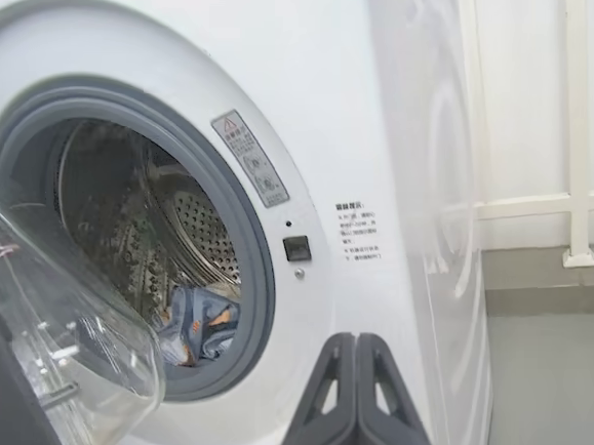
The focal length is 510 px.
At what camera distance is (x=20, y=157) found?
19.78 inches

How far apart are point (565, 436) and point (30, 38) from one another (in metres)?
0.81

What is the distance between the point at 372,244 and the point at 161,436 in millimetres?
366

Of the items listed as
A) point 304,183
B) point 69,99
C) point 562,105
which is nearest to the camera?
point 304,183

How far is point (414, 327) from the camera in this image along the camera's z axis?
38.4cm

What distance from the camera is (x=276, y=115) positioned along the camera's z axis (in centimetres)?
37.3

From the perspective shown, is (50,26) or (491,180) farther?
(491,180)

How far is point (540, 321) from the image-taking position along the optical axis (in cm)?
96.7

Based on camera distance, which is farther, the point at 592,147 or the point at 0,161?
the point at 592,147

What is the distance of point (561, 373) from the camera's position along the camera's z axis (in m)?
0.81

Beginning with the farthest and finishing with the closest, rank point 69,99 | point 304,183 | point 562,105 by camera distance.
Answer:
point 562,105 > point 69,99 > point 304,183

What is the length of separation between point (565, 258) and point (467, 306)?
542 mm

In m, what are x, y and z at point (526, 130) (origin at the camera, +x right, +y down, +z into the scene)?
(0.452, -0.181, 0.971)

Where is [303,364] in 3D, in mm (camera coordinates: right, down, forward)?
(6, 131, 457)

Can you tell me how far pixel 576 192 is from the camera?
37.19 inches

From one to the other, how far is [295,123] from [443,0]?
0.28m

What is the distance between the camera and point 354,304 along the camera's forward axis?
396 millimetres

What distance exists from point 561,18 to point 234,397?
860mm

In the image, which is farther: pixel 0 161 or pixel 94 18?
pixel 0 161

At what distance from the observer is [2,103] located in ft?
1.59

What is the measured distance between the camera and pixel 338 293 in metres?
0.40

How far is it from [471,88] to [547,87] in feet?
0.46

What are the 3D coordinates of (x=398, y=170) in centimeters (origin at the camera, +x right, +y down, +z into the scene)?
(7.5, -3.8, 36.8)
